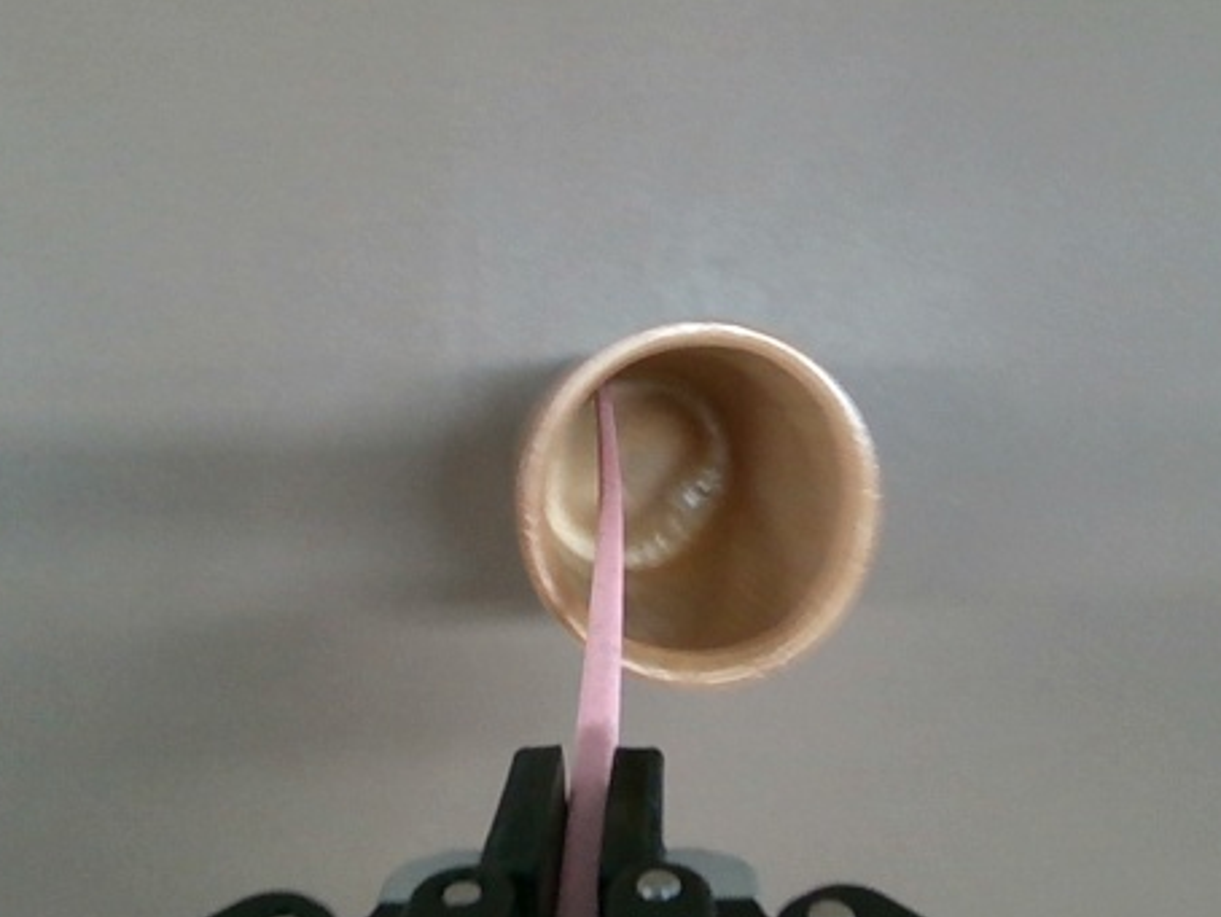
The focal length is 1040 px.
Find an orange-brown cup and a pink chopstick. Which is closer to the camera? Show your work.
Orange-brown cup: at (789, 547), depth ≈ 26.4 cm
Pink chopstick: at (595, 638), depth ≈ 19.3 cm
Depths: 19.3 < 26.4
Closer: pink chopstick
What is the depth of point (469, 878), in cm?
11.9
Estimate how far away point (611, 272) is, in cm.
34.7
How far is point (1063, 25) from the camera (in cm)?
36.7
